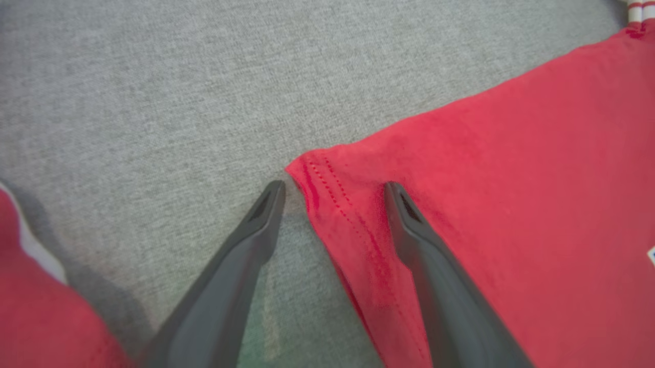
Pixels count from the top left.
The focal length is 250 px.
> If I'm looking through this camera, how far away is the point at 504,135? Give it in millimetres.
Approximately 116 mm.
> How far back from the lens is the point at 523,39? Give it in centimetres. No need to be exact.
The depth is 14 cm.
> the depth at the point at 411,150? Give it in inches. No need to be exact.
Around 4 in.
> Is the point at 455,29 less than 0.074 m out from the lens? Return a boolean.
False
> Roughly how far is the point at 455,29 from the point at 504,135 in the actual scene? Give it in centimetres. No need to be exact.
Straight line: 6 cm.
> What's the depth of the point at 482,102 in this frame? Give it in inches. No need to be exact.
Depth: 5 in.
